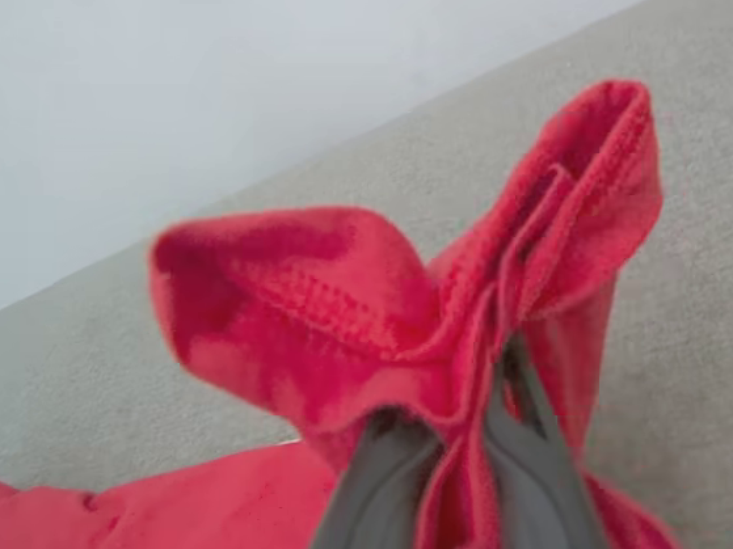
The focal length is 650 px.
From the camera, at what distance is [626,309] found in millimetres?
211

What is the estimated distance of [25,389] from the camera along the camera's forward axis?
45.9 centimetres

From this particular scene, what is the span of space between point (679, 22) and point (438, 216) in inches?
6.34

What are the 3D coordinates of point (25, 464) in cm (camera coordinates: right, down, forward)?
(-18.3, 10.3, 38.6)

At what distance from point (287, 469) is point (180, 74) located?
557 mm

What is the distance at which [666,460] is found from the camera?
0.175m

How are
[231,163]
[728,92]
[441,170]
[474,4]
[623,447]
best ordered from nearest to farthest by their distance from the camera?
1. [623,447]
2. [728,92]
3. [441,170]
4. [474,4]
5. [231,163]

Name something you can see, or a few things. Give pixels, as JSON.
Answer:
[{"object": "garment", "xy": [367, 312]}]

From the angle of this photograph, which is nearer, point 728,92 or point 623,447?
point 623,447

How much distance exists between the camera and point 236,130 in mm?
742

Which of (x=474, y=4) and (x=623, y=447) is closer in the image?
(x=623, y=447)

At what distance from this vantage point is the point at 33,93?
0.740 meters

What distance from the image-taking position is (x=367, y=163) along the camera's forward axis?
0.393m

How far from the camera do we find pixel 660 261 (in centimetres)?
21.4

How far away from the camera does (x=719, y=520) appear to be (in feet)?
0.521

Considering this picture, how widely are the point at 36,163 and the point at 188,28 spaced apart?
28.3cm

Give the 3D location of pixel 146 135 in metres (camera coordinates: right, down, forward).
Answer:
(-0.243, -0.156, 0.764)

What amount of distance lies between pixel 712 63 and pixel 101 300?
0.414 meters
